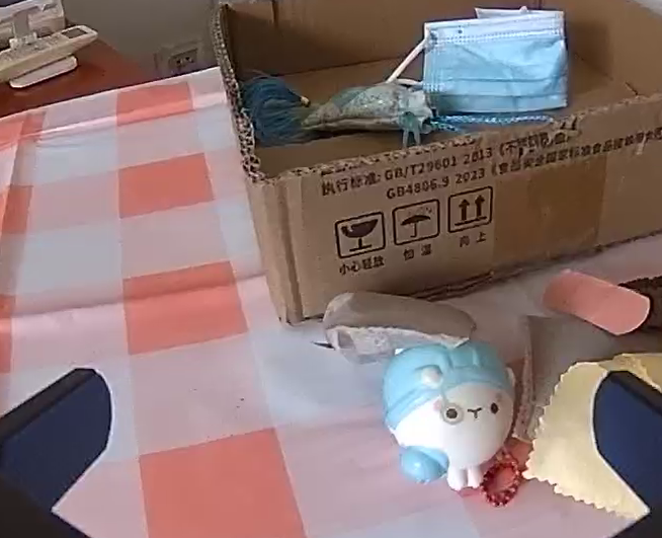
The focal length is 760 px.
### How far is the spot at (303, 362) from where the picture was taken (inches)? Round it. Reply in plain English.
Seen from the camera, the spot at (303, 362) lies at a depth of 13 inches.

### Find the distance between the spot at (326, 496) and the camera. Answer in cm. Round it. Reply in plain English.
Seen from the camera, the spot at (326, 496) lies at a depth of 27 centimeters.

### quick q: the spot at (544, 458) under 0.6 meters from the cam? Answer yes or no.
yes

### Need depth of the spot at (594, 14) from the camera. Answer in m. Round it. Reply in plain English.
The camera is separated from the spot at (594, 14) by 0.47 meters.

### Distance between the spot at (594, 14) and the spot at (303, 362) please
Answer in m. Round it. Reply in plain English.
From the spot at (594, 14) to the spot at (303, 362) it is 0.32 meters.

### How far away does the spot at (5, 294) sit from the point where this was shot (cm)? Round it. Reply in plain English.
The range from the camera to the spot at (5, 294) is 36 centimeters.

